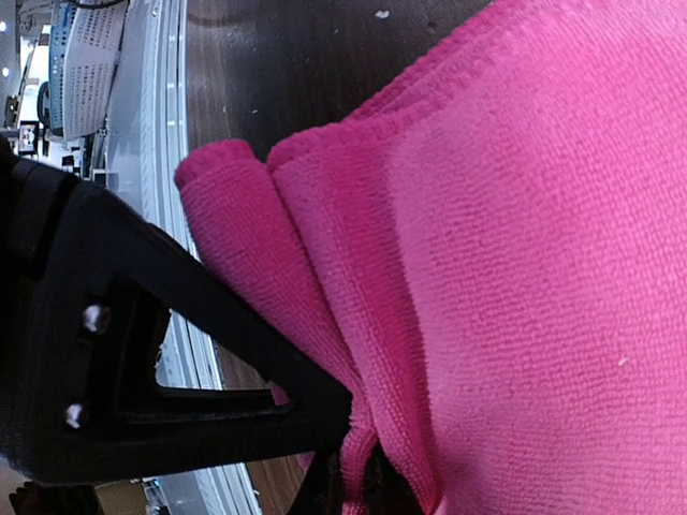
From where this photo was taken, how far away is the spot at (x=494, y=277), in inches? 2.4 in
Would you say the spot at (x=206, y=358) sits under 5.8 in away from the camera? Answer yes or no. no
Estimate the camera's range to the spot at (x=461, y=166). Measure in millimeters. 65 mm
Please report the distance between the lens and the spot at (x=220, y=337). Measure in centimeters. 7.0 cm
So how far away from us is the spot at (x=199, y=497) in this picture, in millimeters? 278 mm
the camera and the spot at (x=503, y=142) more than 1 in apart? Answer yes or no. yes
